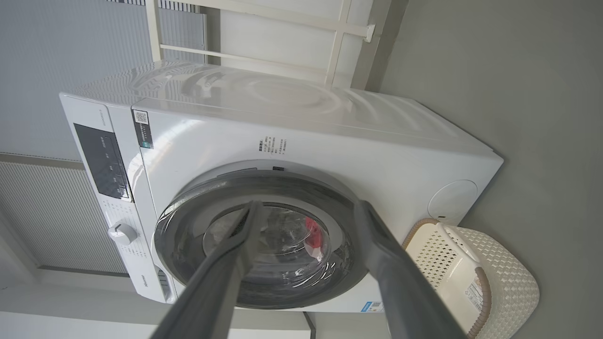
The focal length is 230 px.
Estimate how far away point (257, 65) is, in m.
1.03
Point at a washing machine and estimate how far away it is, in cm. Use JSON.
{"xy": [204, 138], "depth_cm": 37.2}
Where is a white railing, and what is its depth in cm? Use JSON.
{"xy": [338, 26], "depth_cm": 95.4}
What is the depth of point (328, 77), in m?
1.05
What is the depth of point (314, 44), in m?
1.00
